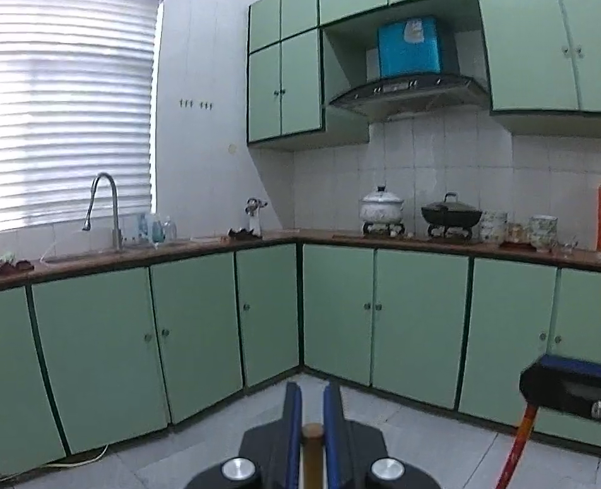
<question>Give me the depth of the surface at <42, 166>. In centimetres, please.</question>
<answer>Looks like 155.4 cm.</answer>
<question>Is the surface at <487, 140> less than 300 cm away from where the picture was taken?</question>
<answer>yep</answer>
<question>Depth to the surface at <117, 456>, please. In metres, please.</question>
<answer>It's 1.267 m away.</answer>
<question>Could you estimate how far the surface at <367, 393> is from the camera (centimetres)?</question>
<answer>Depth: 185.4 cm.</answer>
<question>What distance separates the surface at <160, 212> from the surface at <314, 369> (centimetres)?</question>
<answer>Around 122.2 cm, point to point.</answer>
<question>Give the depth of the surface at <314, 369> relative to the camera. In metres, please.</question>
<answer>It's about 2.088 m away.</answer>
